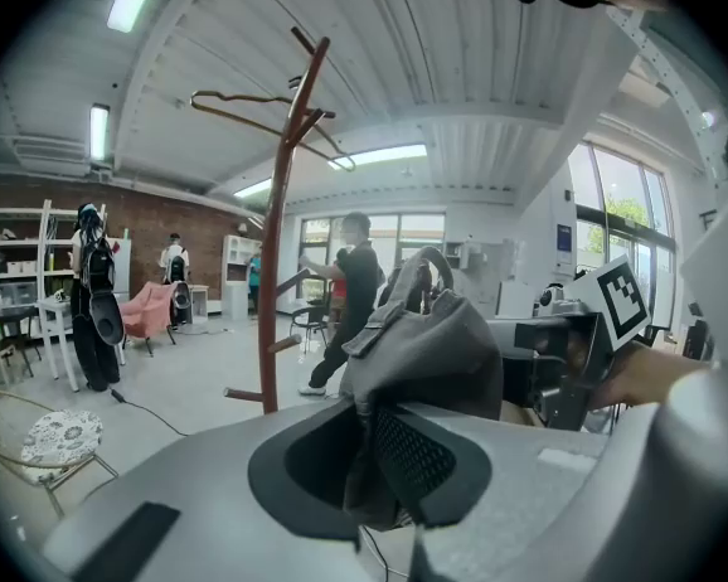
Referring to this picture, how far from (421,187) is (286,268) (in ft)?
11.930

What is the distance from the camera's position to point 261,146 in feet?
7.211

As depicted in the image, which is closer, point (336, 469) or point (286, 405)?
point (336, 469)

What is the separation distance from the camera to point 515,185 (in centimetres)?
249.7

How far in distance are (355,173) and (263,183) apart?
155.7 cm

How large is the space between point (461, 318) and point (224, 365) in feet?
8.536

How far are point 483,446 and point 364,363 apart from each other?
7.1cm

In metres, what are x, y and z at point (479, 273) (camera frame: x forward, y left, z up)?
(2.686, -1.785, 0.277)

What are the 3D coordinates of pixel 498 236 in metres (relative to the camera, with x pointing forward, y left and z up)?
(2.784, -2.265, 0.951)

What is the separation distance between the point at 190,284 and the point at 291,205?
9.832ft

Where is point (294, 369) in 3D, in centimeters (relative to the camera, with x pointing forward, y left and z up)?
(208.8, 83.6, -93.4)

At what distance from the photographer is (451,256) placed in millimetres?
2878

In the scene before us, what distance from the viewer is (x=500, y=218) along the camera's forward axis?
276.3 cm

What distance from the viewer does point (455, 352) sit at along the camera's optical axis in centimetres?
9.5

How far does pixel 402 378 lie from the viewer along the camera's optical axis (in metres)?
0.092

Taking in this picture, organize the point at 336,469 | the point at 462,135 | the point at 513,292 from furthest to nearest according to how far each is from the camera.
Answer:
the point at 513,292 → the point at 462,135 → the point at 336,469

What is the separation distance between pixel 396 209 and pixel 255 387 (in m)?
3.627

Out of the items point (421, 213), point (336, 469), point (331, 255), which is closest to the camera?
point (336, 469)

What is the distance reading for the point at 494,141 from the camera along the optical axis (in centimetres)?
172.4

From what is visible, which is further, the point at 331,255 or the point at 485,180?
the point at 331,255

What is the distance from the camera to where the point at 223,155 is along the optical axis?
2245 millimetres

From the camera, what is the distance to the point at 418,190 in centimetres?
332.7

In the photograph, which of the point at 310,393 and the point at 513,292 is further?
the point at 513,292
